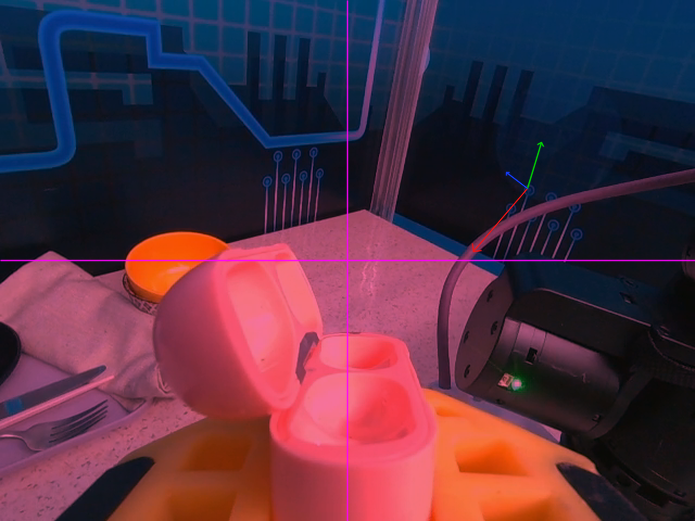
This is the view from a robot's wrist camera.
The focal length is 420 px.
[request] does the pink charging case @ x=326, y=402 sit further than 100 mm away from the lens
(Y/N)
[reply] N
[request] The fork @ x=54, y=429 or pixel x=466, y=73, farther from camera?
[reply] Pixel x=466, y=73
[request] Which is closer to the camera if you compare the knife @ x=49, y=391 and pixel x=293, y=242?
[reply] The knife @ x=49, y=391
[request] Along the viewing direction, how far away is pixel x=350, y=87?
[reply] 706 mm
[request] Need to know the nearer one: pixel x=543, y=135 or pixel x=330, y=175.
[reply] Pixel x=543, y=135
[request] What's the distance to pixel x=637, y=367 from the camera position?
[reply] 165 mm
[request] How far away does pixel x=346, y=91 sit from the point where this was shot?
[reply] 705 mm
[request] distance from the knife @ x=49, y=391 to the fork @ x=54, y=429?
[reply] 41 mm
